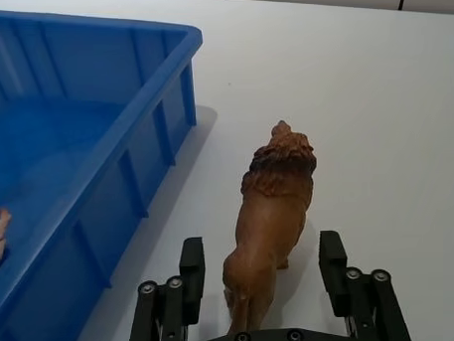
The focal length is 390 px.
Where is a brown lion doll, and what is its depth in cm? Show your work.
Position in the image: (272, 192)
Edge pixels: (236, 223), (299, 236)
Apparent size = √((299 − 236)² + (236 − 223)²) = 64 px
Physical size ≈ 3.0 cm
Distance from the camera = focal length × physical size / apparent size = 390 × 3.0 / 64 = 18.3 cm
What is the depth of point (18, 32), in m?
0.30
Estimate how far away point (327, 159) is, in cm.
27.8
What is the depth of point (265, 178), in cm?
18.0
